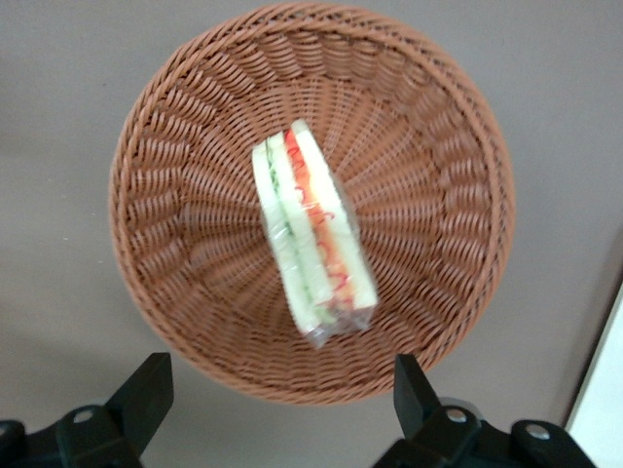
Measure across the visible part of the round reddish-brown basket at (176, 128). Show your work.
Actual size ≈ 28.8 cm
Edges: (109, 203), (514, 203)
Size in the image = 514 - 109 = 405 px
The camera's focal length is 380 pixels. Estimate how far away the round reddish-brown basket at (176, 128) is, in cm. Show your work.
Depth = focal length · actual size / size in the image = 380 · 28.8 / 405 = 27.0 cm
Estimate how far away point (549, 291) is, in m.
0.333
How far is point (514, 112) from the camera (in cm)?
30.2
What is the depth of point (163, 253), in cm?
30.7
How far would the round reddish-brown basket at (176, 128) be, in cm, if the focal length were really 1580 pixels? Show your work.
Depth = focal length · actual size / size in the image = 1580 · 28.8 / 405 = 112.4 cm
